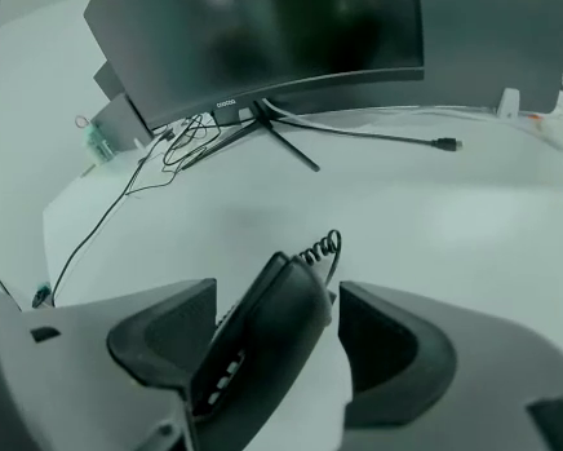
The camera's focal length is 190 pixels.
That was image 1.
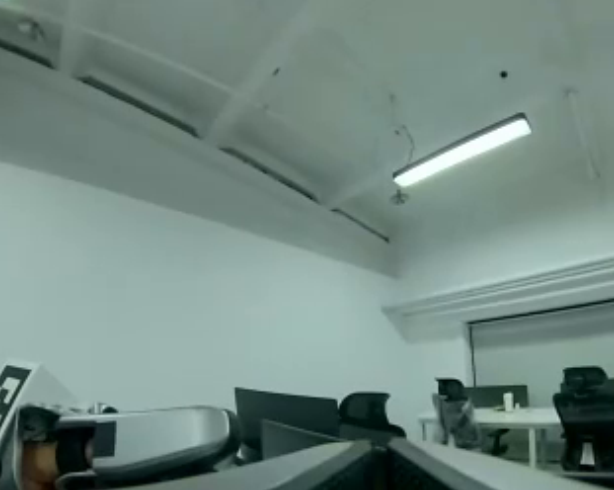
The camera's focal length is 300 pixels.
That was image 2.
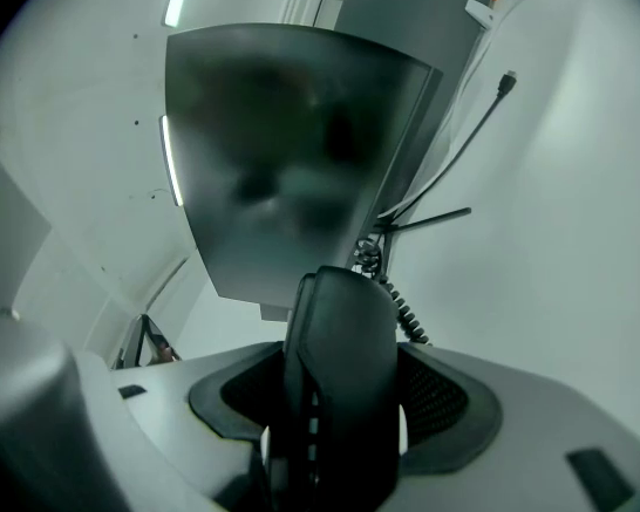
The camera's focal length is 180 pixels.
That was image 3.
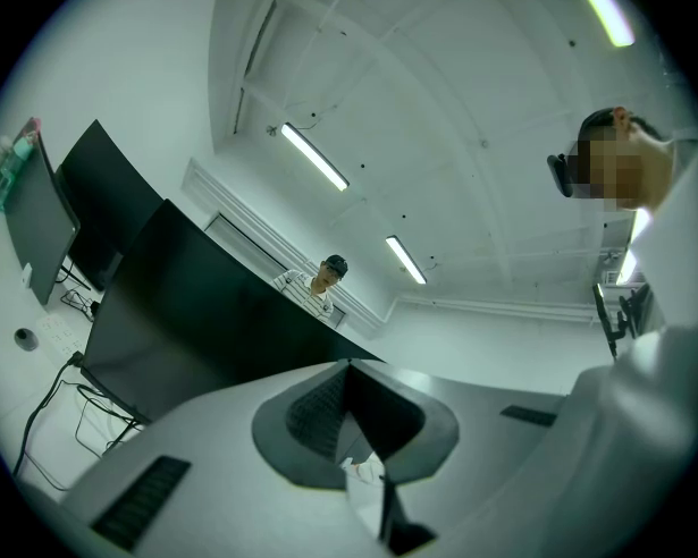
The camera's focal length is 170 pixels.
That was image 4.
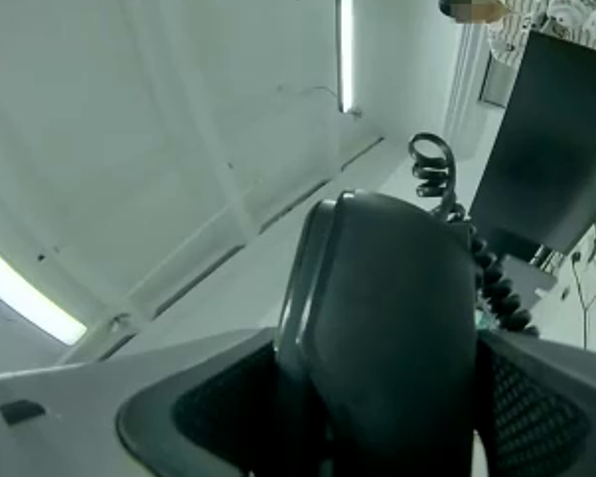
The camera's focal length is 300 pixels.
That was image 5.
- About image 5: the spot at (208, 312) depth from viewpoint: 340.7 centimeters
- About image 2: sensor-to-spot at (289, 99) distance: 269.8 centimeters
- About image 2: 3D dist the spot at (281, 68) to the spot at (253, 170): 118.7 centimeters
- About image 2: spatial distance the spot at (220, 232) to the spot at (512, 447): 369.7 centimeters
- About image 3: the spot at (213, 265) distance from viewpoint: 43.0 centimeters
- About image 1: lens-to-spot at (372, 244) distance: 19.6 centimeters
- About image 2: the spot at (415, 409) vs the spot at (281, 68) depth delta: 88.4 centimeters
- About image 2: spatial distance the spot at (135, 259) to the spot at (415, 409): 355.6 centimeters
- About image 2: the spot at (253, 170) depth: 333.5 centimeters
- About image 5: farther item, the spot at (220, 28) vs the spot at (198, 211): The spot at (198, 211)
